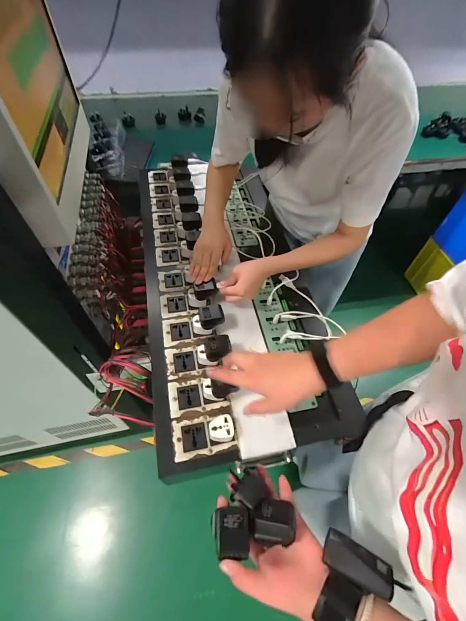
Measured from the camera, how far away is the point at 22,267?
0.44 m

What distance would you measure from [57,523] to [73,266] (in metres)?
1.12

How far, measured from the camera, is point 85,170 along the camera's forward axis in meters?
0.81

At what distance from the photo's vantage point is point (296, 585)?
0.31 m

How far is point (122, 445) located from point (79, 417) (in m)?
0.30

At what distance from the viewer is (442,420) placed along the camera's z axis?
0.25m

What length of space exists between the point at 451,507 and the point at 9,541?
4.855 feet

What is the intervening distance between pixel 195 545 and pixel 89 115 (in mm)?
1786

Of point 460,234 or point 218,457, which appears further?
point 460,234

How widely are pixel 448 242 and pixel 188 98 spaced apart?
1429 mm

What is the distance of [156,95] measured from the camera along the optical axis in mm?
1458

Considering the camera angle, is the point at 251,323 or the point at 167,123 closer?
the point at 251,323

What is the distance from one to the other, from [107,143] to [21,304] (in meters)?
0.80

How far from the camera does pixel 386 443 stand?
38.2 centimetres

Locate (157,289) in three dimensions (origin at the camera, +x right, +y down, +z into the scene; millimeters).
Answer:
(-172, -49, 662)

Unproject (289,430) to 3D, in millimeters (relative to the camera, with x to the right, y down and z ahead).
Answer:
(97, 206, 498)

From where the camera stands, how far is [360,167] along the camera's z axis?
1.674 ft

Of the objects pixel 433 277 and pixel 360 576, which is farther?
pixel 433 277

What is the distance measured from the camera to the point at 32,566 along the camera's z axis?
1027 mm

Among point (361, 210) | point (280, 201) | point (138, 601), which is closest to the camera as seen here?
point (361, 210)

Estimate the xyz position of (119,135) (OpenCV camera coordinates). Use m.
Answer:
(-0.414, -0.636, 1.052)

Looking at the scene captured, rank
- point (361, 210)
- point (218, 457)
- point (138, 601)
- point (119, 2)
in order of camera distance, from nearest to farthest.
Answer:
point (218, 457) → point (361, 210) → point (138, 601) → point (119, 2)

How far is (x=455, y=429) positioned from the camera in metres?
0.23
